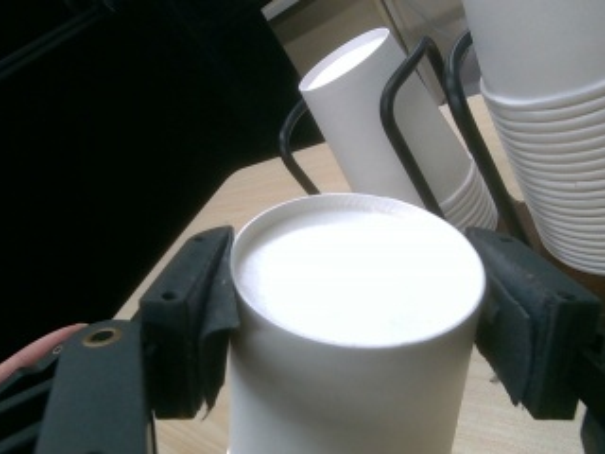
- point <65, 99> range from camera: 49 in
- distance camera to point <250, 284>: 3 in
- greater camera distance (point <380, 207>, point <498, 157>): point <498, 157>
